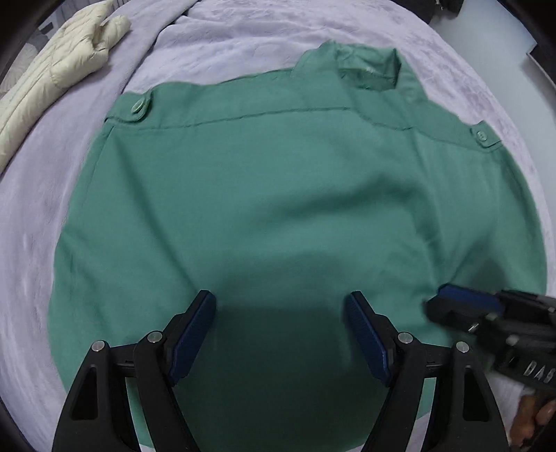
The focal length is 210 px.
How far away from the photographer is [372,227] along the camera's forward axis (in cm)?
11.1

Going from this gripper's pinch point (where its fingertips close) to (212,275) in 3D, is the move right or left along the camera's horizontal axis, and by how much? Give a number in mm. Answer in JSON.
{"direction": "left", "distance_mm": 34}

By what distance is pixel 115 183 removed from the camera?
116mm

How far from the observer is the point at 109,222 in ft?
0.36

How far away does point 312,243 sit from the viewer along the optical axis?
10.9 centimetres

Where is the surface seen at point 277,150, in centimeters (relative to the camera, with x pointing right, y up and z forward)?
(0.0, 5.1, 11.9)

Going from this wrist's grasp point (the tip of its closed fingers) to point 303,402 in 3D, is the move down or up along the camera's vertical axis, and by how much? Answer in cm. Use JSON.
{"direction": "down", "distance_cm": 5.5}

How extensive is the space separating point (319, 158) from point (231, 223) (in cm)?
6.2

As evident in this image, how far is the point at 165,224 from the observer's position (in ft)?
0.37

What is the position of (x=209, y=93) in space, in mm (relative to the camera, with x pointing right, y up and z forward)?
(-52, 110, 132)

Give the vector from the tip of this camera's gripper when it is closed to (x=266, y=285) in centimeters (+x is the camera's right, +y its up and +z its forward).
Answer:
(-0.5, 1.0, -2.6)

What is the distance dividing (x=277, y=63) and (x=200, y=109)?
8.4cm

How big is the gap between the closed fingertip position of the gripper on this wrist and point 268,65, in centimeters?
18.4

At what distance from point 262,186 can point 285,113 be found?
58mm

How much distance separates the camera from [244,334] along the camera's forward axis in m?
0.10

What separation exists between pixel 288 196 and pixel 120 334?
0.432ft

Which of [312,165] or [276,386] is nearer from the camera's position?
[276,386]

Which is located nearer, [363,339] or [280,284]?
[363,339]

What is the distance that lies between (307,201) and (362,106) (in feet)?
0.32

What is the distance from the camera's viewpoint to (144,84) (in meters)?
0.14

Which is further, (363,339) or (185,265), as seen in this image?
(185,265)

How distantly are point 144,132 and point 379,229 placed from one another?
0.586ft

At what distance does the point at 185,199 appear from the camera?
116mm

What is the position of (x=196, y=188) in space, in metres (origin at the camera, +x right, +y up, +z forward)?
(-0.047, 0.027, 0.117)

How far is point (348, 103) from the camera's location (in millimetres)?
130
